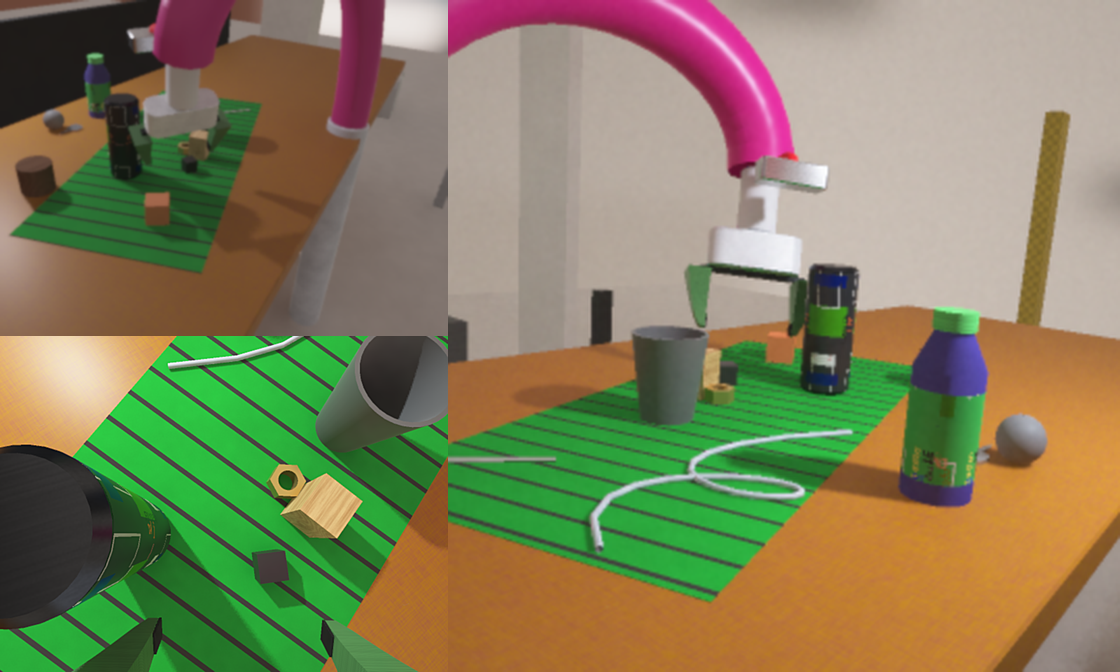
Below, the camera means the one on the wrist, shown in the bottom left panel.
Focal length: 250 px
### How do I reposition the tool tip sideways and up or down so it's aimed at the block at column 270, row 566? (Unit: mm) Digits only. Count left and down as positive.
-23, -21

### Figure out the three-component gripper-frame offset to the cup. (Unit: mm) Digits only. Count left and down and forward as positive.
-116, -153, +70

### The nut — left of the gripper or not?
no

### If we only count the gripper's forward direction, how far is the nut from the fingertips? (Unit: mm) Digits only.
75

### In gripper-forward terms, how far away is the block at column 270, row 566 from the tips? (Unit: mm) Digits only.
39

